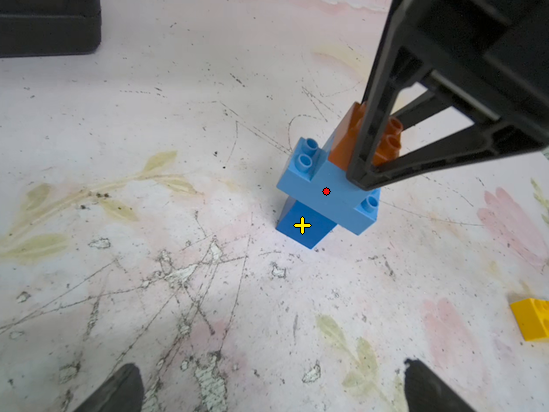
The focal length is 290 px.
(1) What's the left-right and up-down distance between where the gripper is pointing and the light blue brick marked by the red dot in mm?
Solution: 32 millimetres right; 20 millimetres up
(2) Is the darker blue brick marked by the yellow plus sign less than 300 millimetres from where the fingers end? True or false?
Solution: true
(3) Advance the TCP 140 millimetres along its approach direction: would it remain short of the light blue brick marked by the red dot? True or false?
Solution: false
